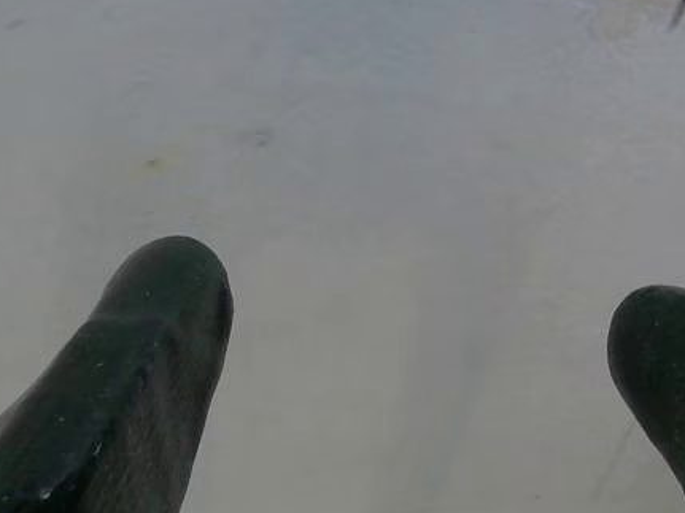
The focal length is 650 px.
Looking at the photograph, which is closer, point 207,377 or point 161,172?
point 207,377

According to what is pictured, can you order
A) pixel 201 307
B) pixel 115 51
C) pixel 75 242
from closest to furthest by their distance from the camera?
pixel 201 307 < pixel 115 51 < pixel 75 242

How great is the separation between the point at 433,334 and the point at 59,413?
55.9cm

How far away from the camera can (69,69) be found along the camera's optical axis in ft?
1.39

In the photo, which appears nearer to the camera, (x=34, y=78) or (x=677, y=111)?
(x=34, y=78)

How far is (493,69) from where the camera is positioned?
0.46 metres

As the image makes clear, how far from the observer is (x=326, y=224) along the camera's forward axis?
0.52 m

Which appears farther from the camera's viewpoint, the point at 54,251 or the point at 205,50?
the point at 54,251

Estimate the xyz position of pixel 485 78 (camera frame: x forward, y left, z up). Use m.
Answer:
(0.464, -0.103, 0.130)

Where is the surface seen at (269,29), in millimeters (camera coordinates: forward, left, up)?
(425, 47, 148)

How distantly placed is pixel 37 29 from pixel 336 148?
0.20m

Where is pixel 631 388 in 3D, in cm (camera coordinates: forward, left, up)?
(9.7, -4.4, -2.0)

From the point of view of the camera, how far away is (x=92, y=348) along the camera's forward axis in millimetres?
71

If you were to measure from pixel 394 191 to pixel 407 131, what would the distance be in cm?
5.2

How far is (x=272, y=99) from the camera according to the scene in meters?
0.45

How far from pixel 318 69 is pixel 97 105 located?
0.484 ft

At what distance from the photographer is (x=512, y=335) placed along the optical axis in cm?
62.7

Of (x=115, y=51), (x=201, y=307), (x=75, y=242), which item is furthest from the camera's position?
(x=75, y=242)

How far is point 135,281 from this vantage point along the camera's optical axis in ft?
0.29

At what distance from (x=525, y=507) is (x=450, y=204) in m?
0.51

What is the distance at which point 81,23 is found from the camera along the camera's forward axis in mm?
407

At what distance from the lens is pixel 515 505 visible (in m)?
0.83

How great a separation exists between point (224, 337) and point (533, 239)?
0.49m
